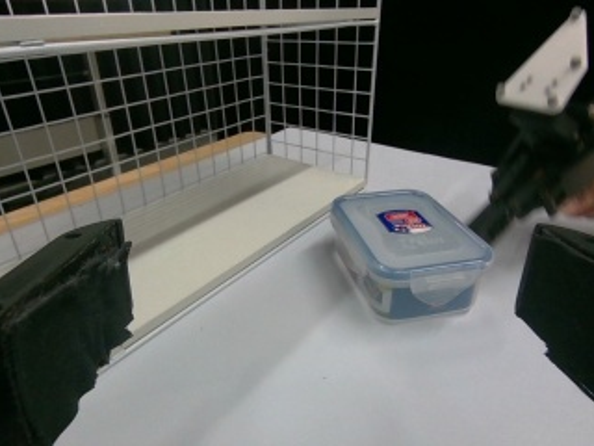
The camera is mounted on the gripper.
Prompt: How far does the spot at (528, 227) lie from the point of view of this shot in centimetres? A rough figure will do. Reply in plain English.
Response: The spot at (528, 227) appears at a camera distance of 42 cm.

Prompt: How much more distant from the viewpoint is the spot at (470, 212) than the spot at (310, 396) in centimetres? A rough figure will do. Reply in plain English.
Response: The depth offset of the spot at (470, 212) relative to the spot at (310, 396) is 21 cm.

Prompt: Length of the straight line joining the spot at (162, 134) and the spot at (444, 337) in centimetres? A rough figure will do. Reply in plain English.
Response: Measured in 3D, the distance from the spot at (162, 134) to the spot at (444, 337) is 45 cm.

Prompt: Would the spot at (162, 134) be farther from the viewpoint than the spot at (483, 54)? (Y/N)
Response: N

Prompt: Tell me the distance between the camera and the spot at (164, 313). Give it in centimetres. A rough figure will do. Reply in plain English.
Response: From the viewpoint of this photo, the spot at (164, 313) is 28 cm away.

Prompt: The spot at (444, 337): less than 20 cm from camera? (Y/N)
Response: N

Prompt: how far between the spot at (470, 212) and the spot at (310, 396)
Give it in centimetres. A rough figure will do. Reply in plain English.
Response: The segment joining the spot at (470, 212) and the spot at (310, 396) has a length of 30 cm.

